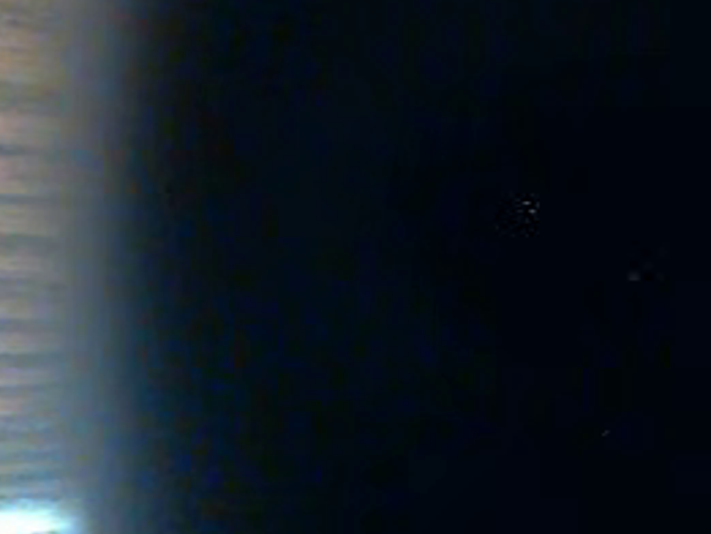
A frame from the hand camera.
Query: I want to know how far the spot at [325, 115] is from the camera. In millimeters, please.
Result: About 78 millimeters.
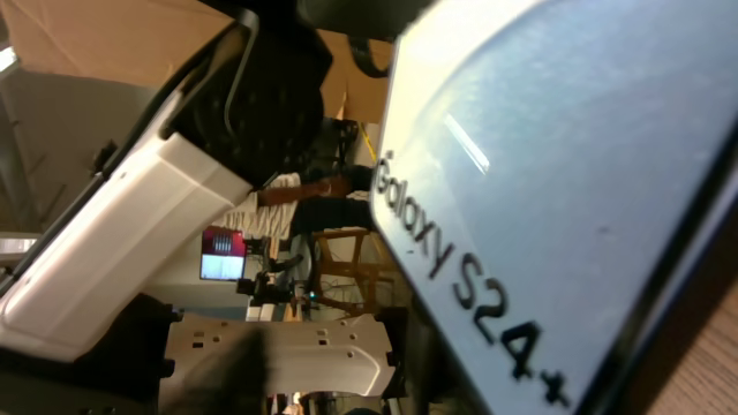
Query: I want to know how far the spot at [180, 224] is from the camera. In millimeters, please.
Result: About 235 millimeters.
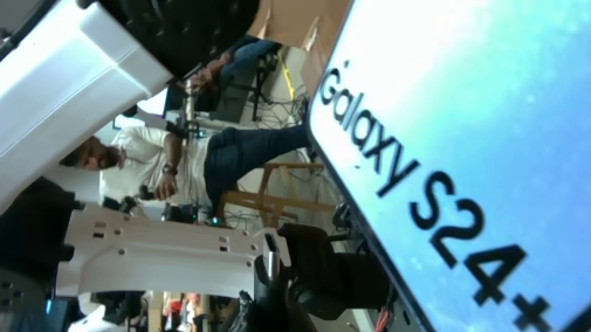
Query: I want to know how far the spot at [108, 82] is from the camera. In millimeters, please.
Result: About 221 millimeters.
